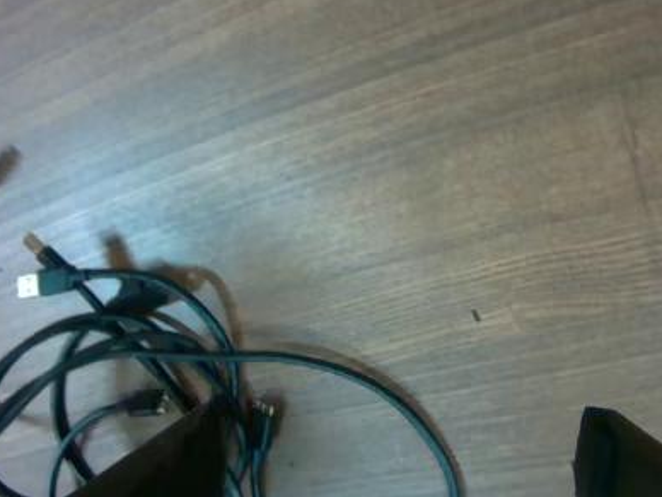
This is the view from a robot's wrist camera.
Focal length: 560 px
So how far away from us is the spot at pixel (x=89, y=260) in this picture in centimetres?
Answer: 38.1cm.
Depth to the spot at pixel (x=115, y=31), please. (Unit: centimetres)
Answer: 37.5cm.
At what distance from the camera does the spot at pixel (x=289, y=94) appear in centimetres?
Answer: 32.5cm.
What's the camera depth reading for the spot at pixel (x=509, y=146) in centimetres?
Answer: 27.4cm.
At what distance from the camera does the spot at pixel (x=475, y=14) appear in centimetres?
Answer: 28.1cm.
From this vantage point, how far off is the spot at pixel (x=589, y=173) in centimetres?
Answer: 25.8cm.
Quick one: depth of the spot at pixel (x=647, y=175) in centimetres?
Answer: 24.8cm.
